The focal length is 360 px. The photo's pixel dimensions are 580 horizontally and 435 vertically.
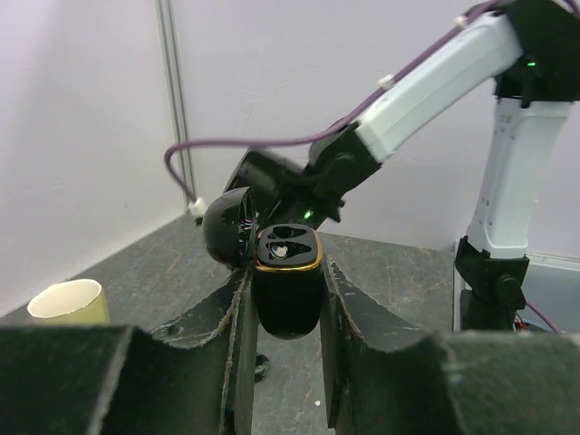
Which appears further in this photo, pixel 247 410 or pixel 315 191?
pixel 315 191

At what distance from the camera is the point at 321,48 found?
2.504ft

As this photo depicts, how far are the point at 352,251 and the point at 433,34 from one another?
460 millimetres

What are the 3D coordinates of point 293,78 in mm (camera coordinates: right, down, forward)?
(-5, -322, 811)

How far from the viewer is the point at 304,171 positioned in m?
0.41

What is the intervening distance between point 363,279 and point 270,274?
59.2 centimetres

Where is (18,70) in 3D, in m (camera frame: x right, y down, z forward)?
(-0.474, -0.255, 0.603)

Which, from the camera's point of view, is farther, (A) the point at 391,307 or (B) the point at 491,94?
(B) the point at 491,94

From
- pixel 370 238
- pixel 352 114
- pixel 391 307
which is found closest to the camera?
pixel 352 114

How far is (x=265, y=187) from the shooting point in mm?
394

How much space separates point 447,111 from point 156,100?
68.6cm

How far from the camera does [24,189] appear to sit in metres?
0.64

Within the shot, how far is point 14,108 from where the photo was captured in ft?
1.98

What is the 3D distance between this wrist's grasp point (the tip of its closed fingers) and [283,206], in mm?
265

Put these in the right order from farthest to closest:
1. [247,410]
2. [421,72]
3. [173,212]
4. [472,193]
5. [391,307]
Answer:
1. [173,212]
2. [472,193]
3. [391,307]
4. [421,72]
5. [247,410]

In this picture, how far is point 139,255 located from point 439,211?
26.67 inches

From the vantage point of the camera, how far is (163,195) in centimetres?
96.3

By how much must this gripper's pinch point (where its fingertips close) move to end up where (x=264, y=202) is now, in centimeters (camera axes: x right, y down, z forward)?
(-3.3, -3.7, 24.6)

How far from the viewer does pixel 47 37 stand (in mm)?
636

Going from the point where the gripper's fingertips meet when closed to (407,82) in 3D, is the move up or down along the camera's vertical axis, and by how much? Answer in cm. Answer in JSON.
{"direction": "up", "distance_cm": 16.2}

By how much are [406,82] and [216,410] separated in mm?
378

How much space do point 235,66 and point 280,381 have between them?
710 millimetres

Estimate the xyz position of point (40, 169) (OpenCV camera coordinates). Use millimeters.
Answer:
(-476, -94, 657)

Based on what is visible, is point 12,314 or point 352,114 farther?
point 12,314

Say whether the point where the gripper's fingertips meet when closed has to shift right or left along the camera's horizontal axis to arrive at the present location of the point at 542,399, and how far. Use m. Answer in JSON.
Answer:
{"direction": "right", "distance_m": 0.023}

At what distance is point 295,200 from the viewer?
15.95 inches

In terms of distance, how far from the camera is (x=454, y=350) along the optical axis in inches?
1.29
